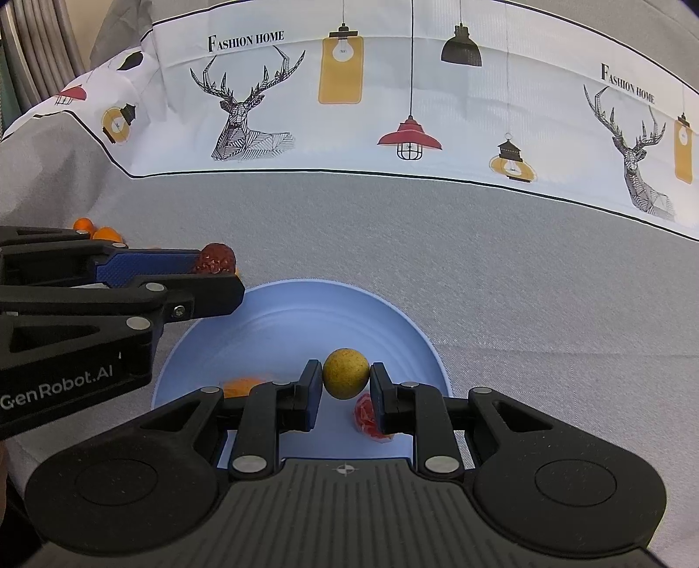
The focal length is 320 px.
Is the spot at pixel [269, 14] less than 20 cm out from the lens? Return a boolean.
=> False
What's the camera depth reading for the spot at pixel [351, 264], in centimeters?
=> It's 29.1 cm away.
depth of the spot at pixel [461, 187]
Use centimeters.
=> Roughly 34.9 cm.
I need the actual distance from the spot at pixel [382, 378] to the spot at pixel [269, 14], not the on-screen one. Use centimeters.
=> My estimate is 52.9 cm.
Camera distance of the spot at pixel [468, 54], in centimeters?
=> It's about 34.3 cm away.
